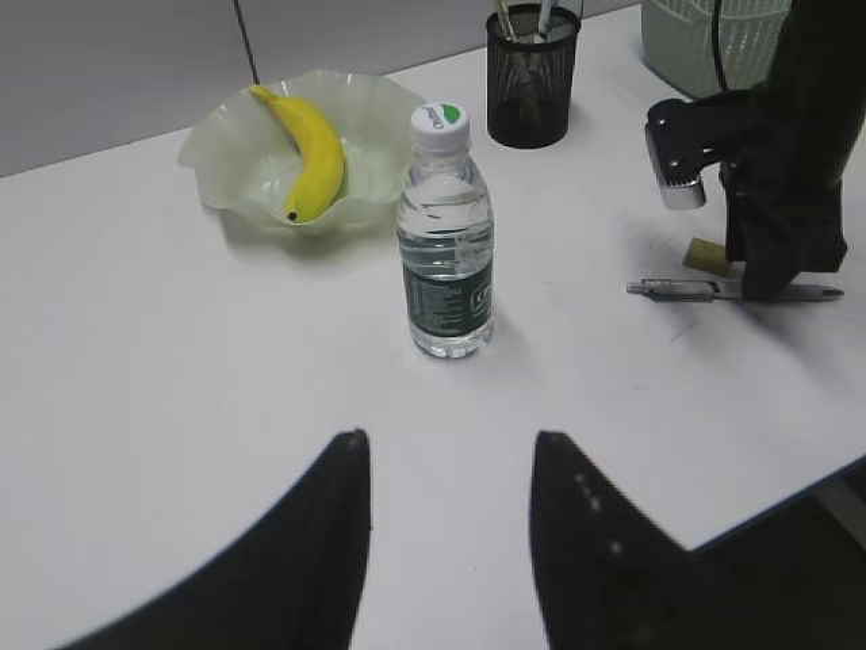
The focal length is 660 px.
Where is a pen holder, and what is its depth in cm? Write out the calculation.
Position in the image: (531, 68)
Edges: (487, 76), (571, 76)
Span in the image = 571 - 487 = 84 px
True span ≈ 7.4 cm
Distance = focal length × true span / span in the image = 660 × 7.4 / 84 = 58.1 cm
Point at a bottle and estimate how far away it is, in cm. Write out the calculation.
Position in the image: (443, 210)
Edges: (398, 230), (493, 230)
Span in the image = 493 - 398 = 95 px
True span ≈ 5.5 cm
Distance = focal length × true span / span in the image = 660 × 5.5 / 95 = 38.2 cm
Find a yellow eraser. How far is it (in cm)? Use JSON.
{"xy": [705, 256], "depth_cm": 49.3}
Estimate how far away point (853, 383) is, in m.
0.422
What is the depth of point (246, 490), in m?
0.393
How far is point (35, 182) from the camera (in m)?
0.626
